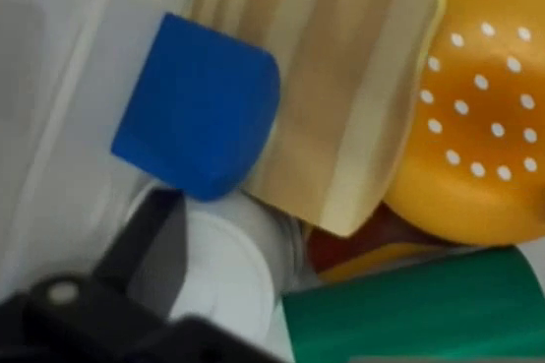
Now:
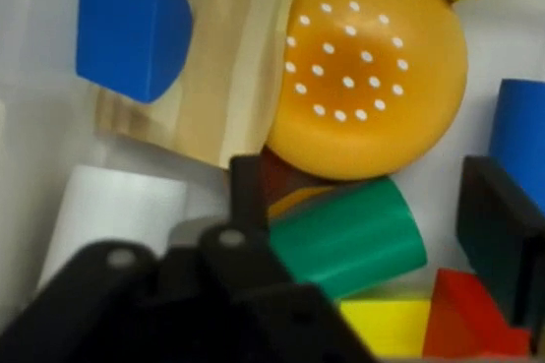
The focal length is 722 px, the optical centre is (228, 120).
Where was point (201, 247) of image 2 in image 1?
on the gripper
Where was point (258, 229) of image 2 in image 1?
on the gripper
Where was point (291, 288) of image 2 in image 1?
on the gripper
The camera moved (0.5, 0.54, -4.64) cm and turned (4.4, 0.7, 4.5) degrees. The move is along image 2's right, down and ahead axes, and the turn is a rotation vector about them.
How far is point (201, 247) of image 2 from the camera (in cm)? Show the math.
Match in image 1: it moves with the camera, so can't triangulate
Estimated depth: about 12.3 cm
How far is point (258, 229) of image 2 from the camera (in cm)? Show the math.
Match in image 1: it moves with the camera, so can't triangulate
Estimated depth: about 13.0 cm
